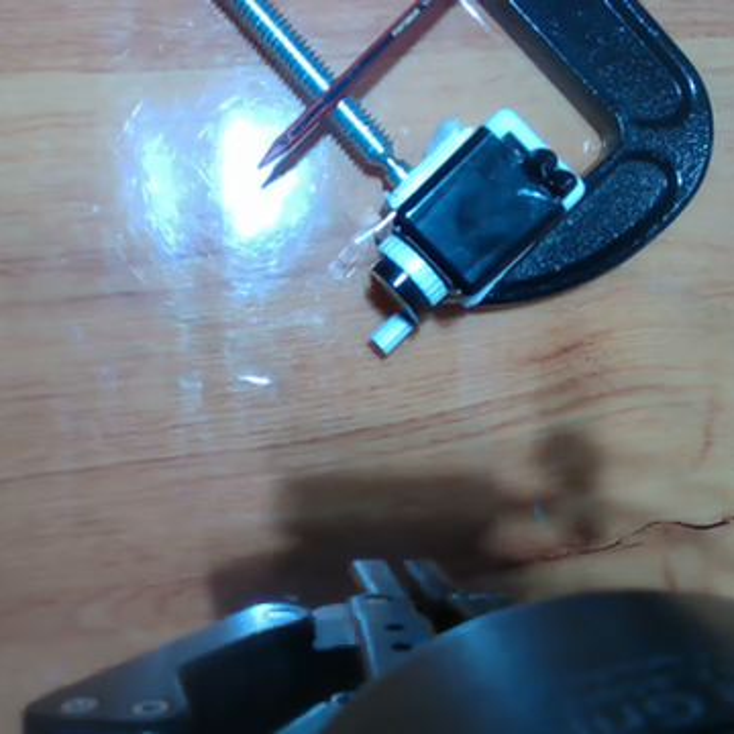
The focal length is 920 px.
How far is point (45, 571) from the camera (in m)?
0.440
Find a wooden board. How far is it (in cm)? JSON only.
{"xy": [17, 427], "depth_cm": 43.7}
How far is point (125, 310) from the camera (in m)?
0.431
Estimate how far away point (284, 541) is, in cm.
43.5
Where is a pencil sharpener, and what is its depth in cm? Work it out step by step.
Location: (494, 190)
Opposite edges: (387, 290), (537, 137)
Apparent size = √((537 - 387)² + (290 - 137)²) = 214 px
Real size ≈ 7.7 cm
Depth = focal length · real size / apparent size = 920 · 7.7 / 214 = 33.1 cm
